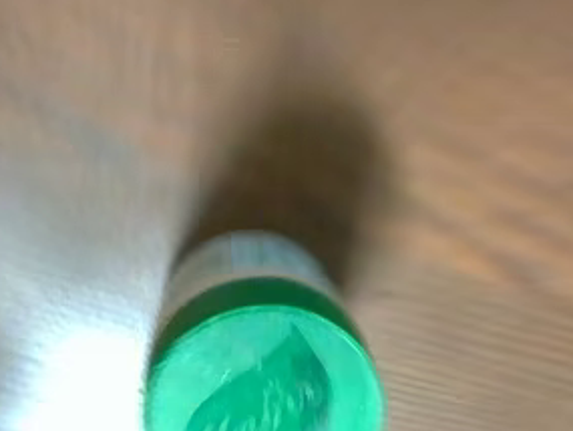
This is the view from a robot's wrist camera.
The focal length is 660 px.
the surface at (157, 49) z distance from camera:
22.1 cm.
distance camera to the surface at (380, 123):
23.4 cm.
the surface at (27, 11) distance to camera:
21.5 cm.
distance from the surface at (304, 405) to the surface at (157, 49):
12.6 cm.
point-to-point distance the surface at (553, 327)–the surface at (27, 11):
22.5 cm.
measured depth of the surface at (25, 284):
23.4 cm.
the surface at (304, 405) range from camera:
16.4 cm.
